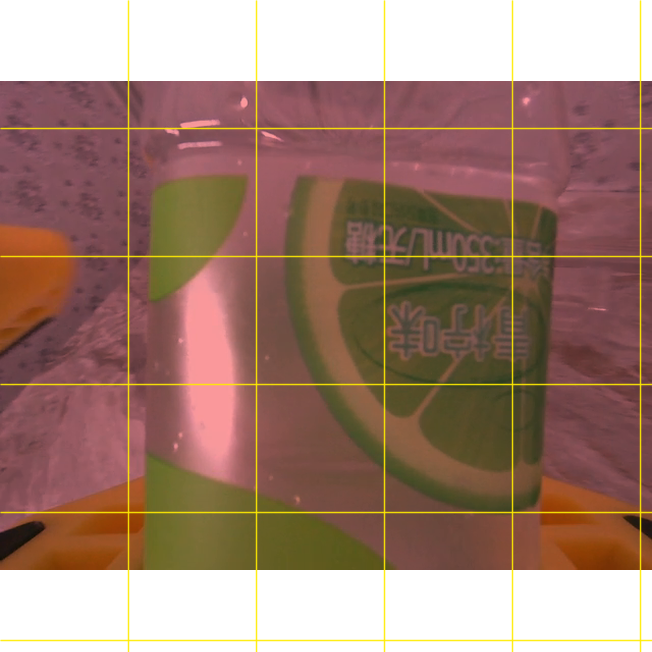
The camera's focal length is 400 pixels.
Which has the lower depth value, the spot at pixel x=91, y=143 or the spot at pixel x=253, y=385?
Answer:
the spot at pixel x=253, y=385
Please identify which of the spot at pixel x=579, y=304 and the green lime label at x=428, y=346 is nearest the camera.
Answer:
the green lime label at x=428, y=346
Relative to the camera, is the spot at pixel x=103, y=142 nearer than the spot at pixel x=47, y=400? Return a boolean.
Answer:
false
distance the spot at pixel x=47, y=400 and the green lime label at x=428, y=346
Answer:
63.1 centimeters
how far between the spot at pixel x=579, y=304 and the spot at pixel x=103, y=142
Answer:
73.2 centimeters
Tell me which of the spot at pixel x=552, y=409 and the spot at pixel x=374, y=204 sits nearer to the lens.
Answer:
the spot at pixel x=374, y=204
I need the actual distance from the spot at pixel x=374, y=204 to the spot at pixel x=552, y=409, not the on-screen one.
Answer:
31.8 centimeters
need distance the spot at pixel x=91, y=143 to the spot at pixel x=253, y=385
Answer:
76.7 centimeters
